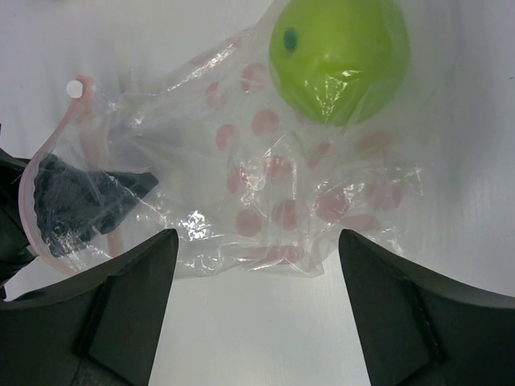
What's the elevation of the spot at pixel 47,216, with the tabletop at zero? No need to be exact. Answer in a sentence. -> Its height is 11 centimeters.
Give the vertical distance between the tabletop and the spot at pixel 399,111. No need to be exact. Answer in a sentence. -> Its height is 0 centimeters.
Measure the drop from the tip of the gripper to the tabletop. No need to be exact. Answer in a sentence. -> The tips are 12 centimeters up.
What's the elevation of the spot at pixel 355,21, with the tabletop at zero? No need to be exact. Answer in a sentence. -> Its height is 5 centimeters.
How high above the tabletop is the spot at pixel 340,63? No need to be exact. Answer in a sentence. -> It's 6 centimeters up.
